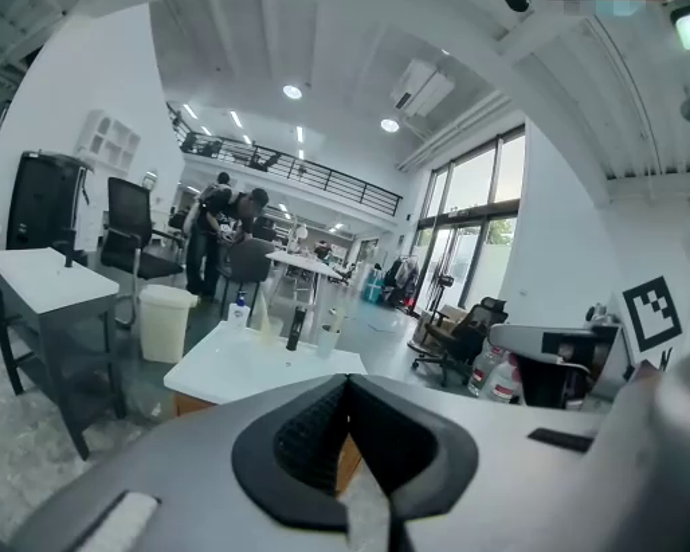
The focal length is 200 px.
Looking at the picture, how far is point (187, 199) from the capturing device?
18.609 ft

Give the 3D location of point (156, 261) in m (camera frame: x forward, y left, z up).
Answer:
(1.227, 1.454, 0.115)

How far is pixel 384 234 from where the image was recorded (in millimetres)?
6887

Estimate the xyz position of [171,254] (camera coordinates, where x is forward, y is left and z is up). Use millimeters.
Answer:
(3207, 3366, 420)

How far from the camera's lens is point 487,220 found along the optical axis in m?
3.330

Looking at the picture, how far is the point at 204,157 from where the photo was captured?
5.114 meters

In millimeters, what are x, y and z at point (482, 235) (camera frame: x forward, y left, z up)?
(3367, -2581, 756)

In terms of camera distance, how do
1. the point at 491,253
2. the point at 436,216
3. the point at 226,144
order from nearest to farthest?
1. the point at 491,253
2. the point at 436,216
3. the point at 226,144

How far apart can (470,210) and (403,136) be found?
3.795m

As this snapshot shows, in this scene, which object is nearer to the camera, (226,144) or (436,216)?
(436,216)

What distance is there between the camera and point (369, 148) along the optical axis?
595.3 centimetres

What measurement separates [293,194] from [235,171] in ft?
6.495

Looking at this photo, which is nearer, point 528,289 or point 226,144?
point 528,289

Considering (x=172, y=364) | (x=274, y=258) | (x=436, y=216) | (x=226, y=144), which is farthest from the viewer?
(x=226, y=144)

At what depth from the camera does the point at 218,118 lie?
5379mm

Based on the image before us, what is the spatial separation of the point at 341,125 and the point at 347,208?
2.734m

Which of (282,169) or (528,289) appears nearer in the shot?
(528,289)

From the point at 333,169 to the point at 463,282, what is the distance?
16.520 ft

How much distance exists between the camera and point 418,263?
194.15 inches

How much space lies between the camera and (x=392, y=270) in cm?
525.7

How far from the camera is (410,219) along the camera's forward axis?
562.8 centimetres

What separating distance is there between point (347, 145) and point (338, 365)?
22.526 feet

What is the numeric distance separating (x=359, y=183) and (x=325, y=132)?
1.980m
